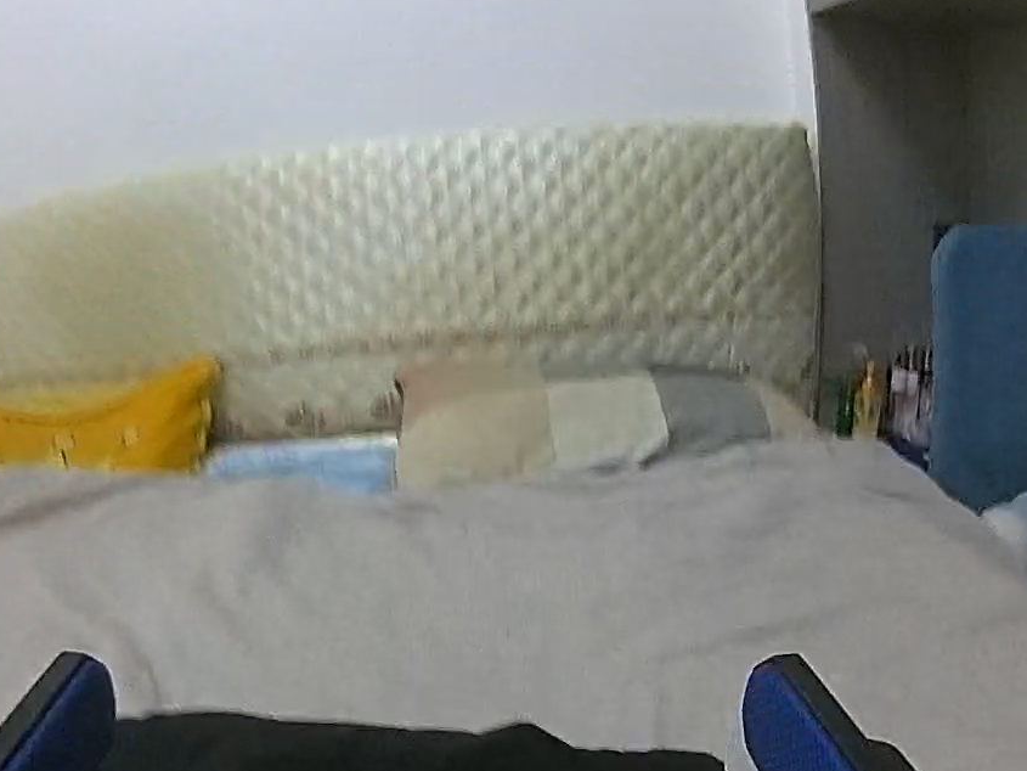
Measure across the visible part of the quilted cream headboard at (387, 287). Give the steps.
Real size ≈ 41.7 cm
Opposite edges: (374, 141), (395, 370)
Size in the image = √((395 - 374)² + (370 - 141)²) = 230 px
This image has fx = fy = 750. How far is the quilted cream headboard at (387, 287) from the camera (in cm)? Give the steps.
Distance from the camera = focal length × real size / size in the image = 750 × 41.7 / 230 = 136.0 cm
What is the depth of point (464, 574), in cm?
81.0
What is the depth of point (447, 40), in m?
1.23
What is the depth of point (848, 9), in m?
1.01
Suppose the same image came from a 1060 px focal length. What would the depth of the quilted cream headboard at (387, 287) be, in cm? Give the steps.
Distance from the camera = focal length × real size / size in the image = 1060 × 41.7 / 230 = 192.2 cm
